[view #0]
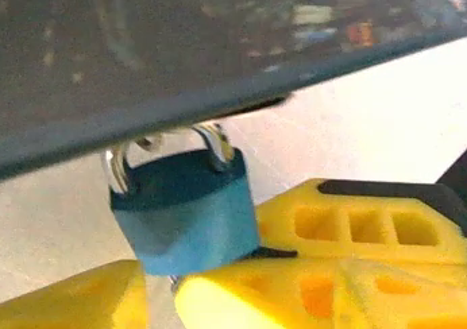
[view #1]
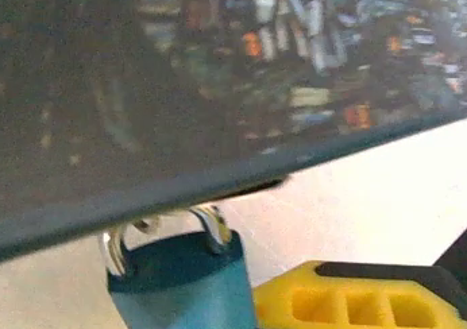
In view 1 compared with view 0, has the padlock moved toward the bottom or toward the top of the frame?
Toward the bottom.

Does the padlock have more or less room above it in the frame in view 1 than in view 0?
More.

